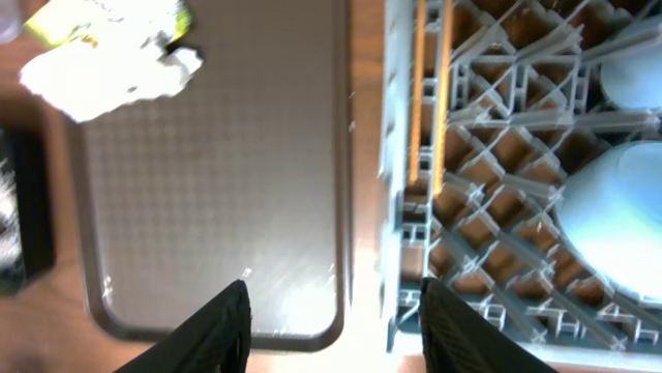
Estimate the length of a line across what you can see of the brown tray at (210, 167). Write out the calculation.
Real span ≈ 30.7 cm
Edges: (73, 175), (349, 175)
Span in the image = 349 − 73 = 276 px
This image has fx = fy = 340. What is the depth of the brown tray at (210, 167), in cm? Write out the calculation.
Depth = focal length × real span / span in the image = 340 × 30.7 / 276 = 37.8 cm
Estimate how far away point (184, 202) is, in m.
0.361
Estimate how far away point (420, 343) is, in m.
0.320
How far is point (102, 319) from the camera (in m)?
0.389
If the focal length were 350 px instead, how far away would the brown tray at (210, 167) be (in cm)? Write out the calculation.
Depth = focal length × real span / span in the image = 350 × 30.7 / 276 = 38.9 cm
